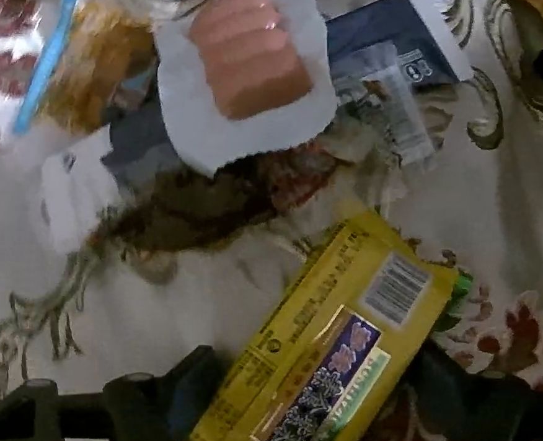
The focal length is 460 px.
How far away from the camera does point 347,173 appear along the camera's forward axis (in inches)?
6.21

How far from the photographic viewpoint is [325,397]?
13.8 cm

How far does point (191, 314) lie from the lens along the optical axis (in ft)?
0.538

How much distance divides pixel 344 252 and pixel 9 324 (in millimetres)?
131

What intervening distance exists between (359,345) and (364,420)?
0.082ft

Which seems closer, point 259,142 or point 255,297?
point 259,142

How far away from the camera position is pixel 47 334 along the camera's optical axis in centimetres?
15.7

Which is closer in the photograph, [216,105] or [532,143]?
[216,105]

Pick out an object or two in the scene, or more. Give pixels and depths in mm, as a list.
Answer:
- yellow snack packet (331, 360): 142 mm

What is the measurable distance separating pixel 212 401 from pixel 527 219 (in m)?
0.138

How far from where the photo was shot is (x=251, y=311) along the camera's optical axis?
0.534 ft

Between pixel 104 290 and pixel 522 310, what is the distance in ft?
0.526

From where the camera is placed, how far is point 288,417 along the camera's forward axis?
0.136 metres

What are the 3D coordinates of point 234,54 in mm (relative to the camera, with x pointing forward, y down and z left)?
(149, -56, 13)

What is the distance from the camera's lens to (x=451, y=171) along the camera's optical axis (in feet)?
0.551

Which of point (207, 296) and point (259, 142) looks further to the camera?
point (207, 296)

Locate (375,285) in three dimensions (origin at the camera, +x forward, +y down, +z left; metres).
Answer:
(0.152, 0.022, -0.035)

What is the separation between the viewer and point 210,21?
0.524 ft
